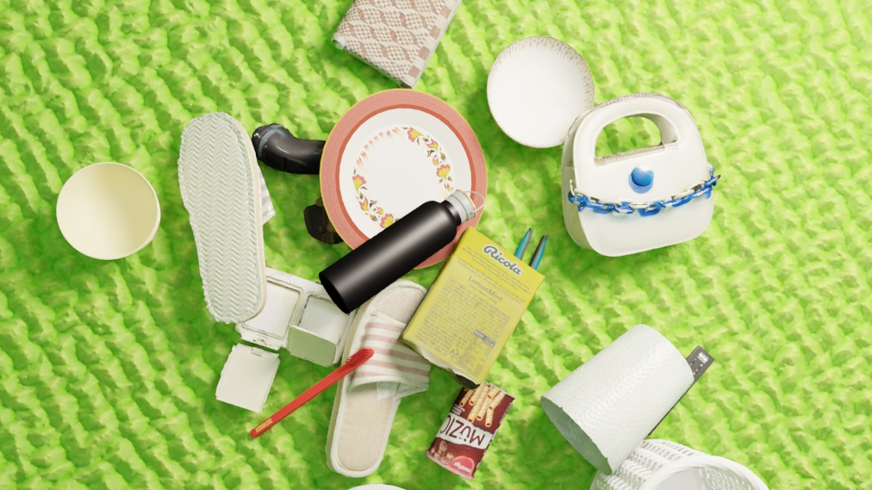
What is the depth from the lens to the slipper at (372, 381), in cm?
100.6
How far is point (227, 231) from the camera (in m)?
0.968
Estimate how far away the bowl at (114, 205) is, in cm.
98.5
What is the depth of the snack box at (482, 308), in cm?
100.2
